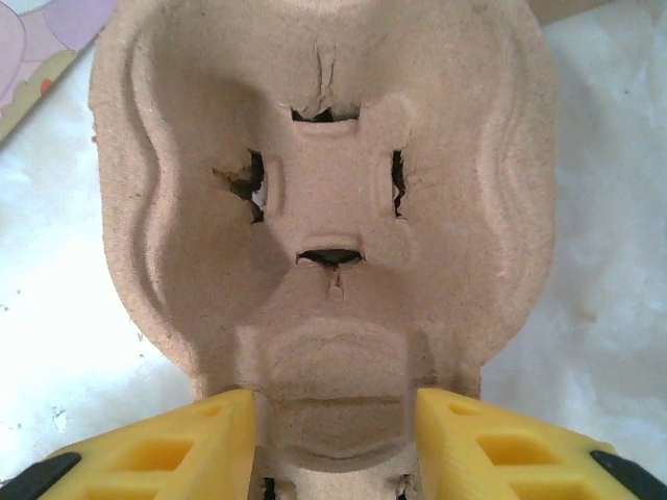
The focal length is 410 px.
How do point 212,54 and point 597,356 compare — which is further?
point 597,356

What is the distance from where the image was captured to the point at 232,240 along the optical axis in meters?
0.115

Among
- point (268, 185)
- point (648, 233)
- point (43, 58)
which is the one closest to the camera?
point (268, 185)

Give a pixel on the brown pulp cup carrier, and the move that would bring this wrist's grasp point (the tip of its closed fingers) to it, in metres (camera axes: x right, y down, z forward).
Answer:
[314, 208], offset (-0.007, -0.050, 0.036)

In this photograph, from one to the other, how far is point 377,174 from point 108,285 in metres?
0.123

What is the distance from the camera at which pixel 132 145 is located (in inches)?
3.51

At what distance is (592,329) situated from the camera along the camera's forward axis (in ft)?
0.589

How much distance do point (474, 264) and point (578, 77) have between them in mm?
125

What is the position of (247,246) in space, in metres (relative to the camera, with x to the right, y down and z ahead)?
(-0.025, -0.002, 0.120)

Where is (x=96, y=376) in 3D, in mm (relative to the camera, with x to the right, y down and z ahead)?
(-102, 52, 174)

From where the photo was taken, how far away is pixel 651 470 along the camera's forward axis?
18.5 centimetres

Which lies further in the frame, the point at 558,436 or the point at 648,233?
the point at 648,233

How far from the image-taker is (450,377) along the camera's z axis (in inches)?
3.80

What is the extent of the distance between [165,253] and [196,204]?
0.048 ft

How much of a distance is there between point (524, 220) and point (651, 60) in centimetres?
14.1

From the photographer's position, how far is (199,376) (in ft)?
0.300

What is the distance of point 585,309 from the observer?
17.9 cm

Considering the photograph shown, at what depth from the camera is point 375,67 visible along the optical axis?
0.367ft
